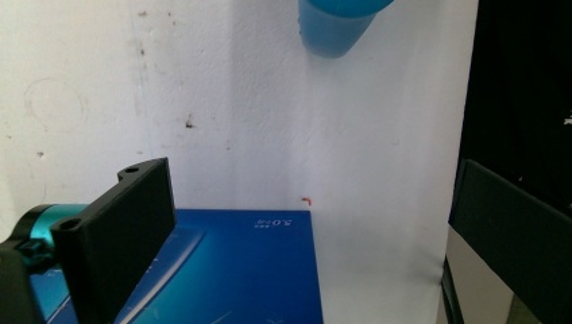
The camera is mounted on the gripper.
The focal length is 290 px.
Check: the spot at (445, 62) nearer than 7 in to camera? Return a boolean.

false

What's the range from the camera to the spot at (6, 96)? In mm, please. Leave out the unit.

276

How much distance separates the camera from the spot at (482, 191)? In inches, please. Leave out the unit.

3.4

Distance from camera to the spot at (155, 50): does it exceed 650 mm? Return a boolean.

false

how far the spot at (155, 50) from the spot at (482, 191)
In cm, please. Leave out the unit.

27.1

